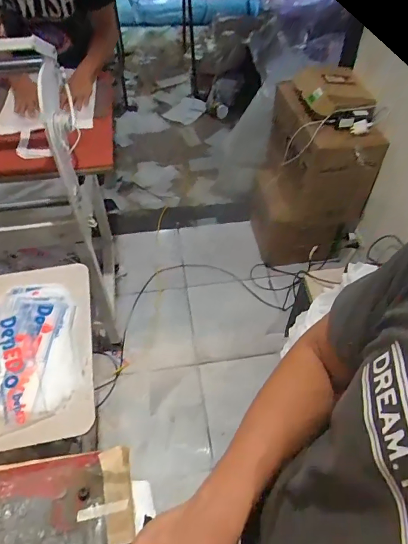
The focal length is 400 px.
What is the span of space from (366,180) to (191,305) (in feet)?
2.840

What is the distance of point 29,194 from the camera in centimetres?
164.6

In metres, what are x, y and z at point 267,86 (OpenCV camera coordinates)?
(0.284, -0.829, 1.812)

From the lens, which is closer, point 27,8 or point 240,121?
point 27,8

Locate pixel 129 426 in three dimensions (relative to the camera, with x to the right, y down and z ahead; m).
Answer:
(-0.263, 0.545, 1.424)

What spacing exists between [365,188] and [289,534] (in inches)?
53.62

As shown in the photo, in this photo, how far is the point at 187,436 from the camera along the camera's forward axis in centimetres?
139.8

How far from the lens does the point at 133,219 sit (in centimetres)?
204.1

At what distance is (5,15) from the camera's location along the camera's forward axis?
159.3cm

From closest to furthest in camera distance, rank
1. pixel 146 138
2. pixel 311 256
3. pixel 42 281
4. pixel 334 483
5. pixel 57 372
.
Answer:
1. pixel 334 483
2. pixel 57 372
3. pixel 42 281
4. pixel 311 256
5. pixel 146 138

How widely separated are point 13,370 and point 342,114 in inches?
52.13

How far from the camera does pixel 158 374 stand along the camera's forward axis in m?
1.583

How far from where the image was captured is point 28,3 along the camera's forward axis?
4.724 ft

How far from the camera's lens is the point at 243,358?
1615 mm

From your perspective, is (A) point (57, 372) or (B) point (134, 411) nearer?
(A) point (57, 372)

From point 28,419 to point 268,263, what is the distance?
1.333 meters

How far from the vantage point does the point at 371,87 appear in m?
1.313

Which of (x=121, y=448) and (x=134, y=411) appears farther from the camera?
(x=134, y=411)

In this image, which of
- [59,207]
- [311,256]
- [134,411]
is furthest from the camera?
[311,256]

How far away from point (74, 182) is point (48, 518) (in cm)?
75.7

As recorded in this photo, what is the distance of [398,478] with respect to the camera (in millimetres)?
278

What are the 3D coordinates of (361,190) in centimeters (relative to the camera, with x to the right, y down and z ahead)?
(59.9, -30.9, 153.7)

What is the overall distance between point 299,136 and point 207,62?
1.222m
